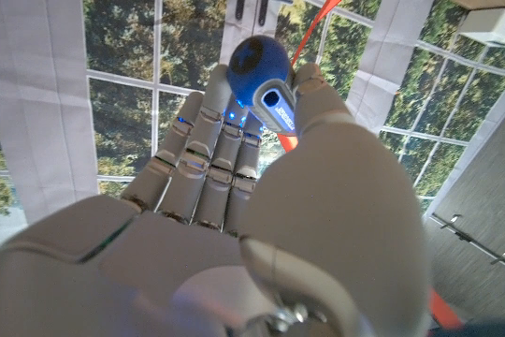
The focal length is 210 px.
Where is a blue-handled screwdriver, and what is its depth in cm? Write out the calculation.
Pixel: (263, 69)
Opposite edges: (229, 85), (288, 85)
Size in the image = 288 - 229 = 59 px
Real size ≈ 3.0 cm
Depth = focal length × real size / size in the image = 210 × 3.0 / 59 = 10.7 cm
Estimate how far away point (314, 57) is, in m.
0.457
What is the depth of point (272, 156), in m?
0.543
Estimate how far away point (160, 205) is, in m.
0.094
